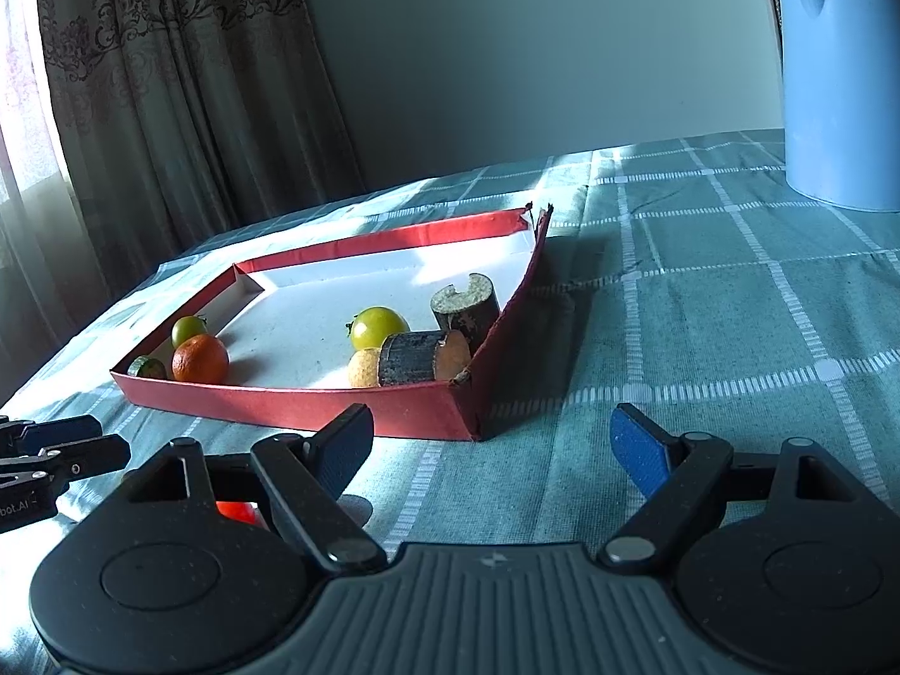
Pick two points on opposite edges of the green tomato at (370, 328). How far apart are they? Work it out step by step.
Actual size ≈ 3.1 cm
Edge pixels: (350, 340), (397, 314)
Apparent size = √((397 − 350)² + (340 − 314)²) = 54 px
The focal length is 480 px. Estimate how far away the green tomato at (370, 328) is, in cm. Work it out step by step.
Depth = focal length × actual size ÷ apparent size = 480 × 3.1 ÷ 54 = 27.6 cm
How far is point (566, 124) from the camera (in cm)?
109.0
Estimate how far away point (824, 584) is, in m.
0.040
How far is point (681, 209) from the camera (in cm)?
36.5
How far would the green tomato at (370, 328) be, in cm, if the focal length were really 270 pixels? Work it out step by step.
Depth = focal length × actual size ÷ apparent size = 270 × 3.1 ÷ 54 = 15.5 cm
